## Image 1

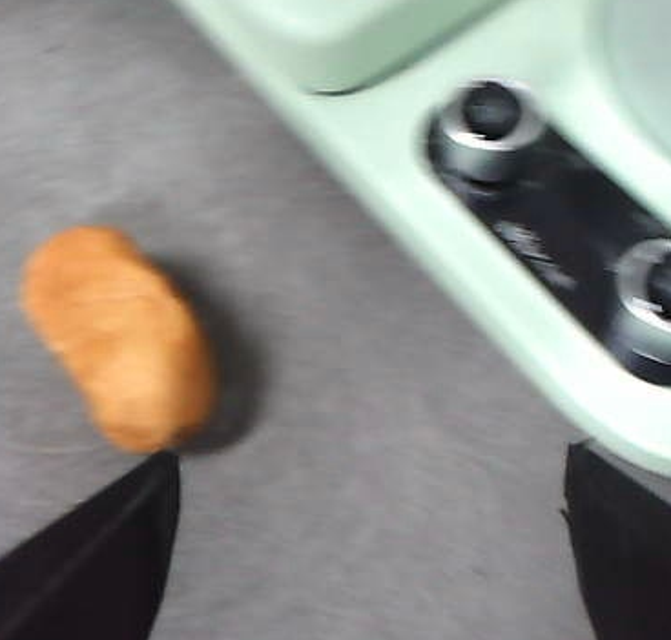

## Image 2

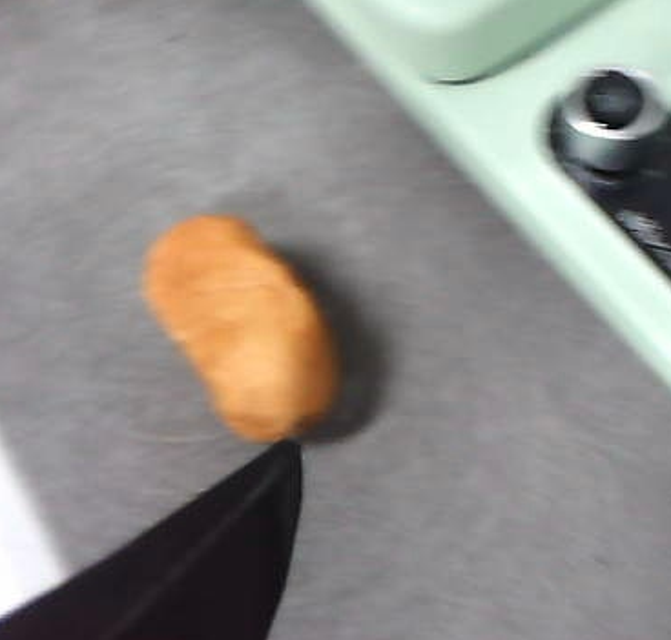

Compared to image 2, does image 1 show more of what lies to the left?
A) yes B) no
B)
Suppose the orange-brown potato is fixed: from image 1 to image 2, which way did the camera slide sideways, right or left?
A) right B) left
B)
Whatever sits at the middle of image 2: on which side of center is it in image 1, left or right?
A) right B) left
B)
